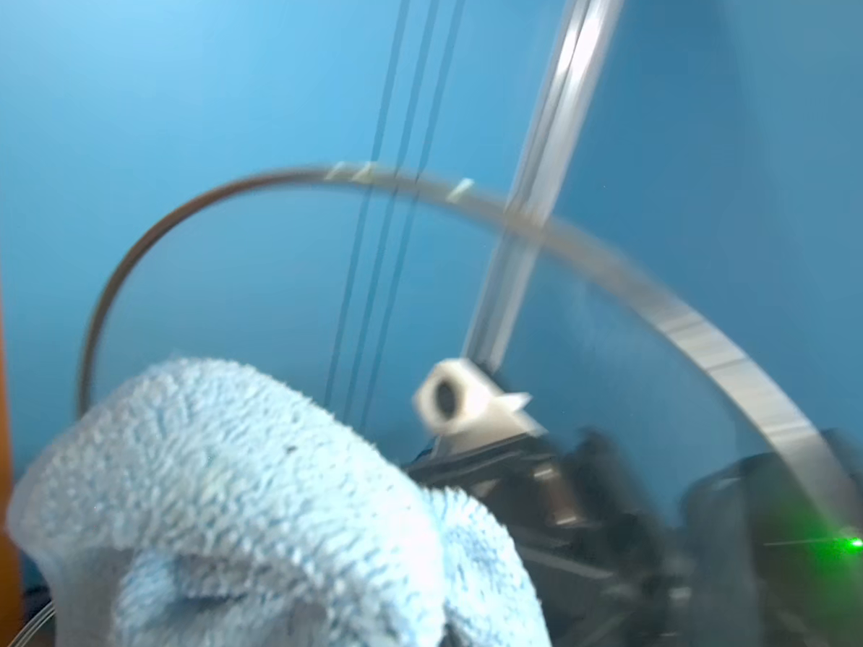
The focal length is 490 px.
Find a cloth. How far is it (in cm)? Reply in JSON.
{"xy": [243, 514], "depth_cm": 6.8}
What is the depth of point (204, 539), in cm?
6.7
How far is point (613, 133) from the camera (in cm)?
61.6
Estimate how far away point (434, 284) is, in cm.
65.9
